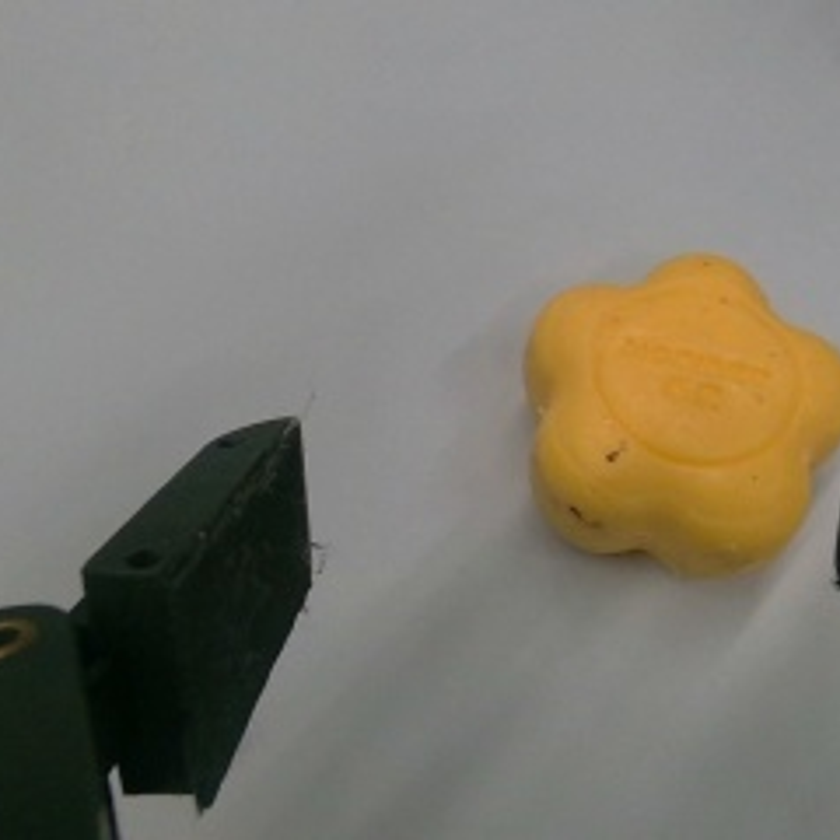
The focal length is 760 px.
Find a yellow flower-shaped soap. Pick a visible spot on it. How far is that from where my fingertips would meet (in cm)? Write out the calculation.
Where the fingertips would meet: pixel (558, 470), depth: about 11.4 cm
Yellow flower-shaped soap: pixel (691, 411), depth: about 13.5 cm
Forward = object depth - fingertip depth = 13.5 - 11.4 = 2.1 cm
Right of the fingertips: about 2.6 cm
Down from the fingertips: about -0.9 cm
Distance = sqrt(forward^2 + right^2 + down^2) = sqrt(2.1^2 + 2.6^2 + (-0.9)^2) = 3.5 cm
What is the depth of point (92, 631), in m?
0.067
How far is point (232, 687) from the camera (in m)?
0.076
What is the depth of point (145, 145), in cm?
21.1
